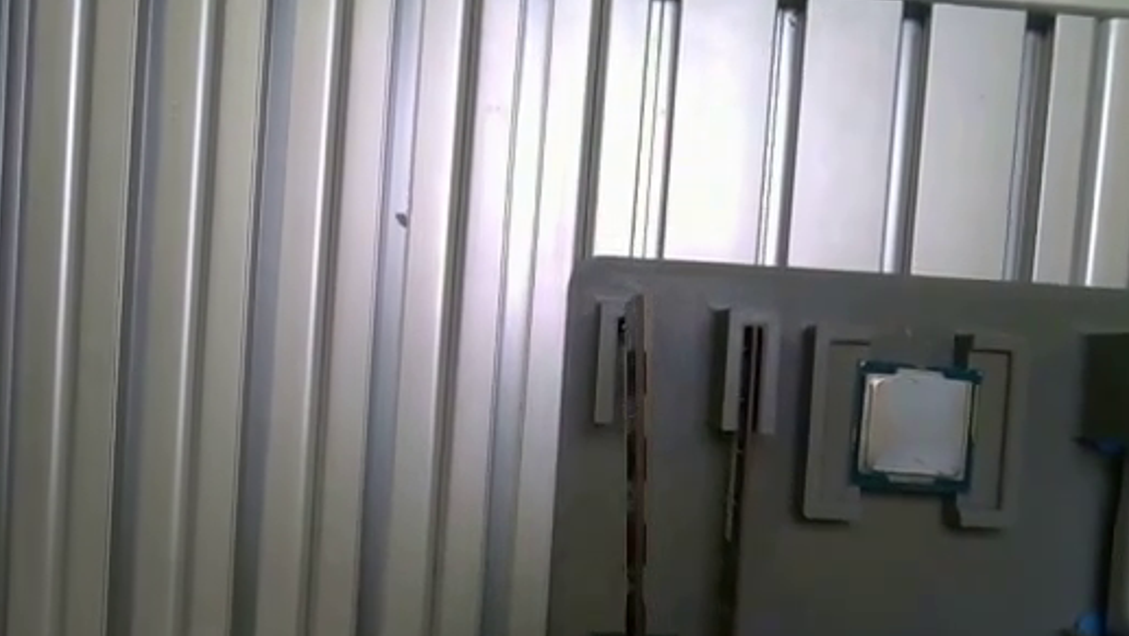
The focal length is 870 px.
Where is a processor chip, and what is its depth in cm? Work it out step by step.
Location: (911, 433)
Edge pixels: (910, 488), (919, 368)
Size in the image = √((919 − 910)² + (488 − 368)²) = 120 px
Real size ≈ 3.5 cm
Depth = focal length × real size ÷ size in the image = 870 × 3.5 ÷ 120 = 25.4 cm
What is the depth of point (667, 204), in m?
0.266
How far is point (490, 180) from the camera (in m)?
0.266
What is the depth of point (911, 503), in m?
0.265
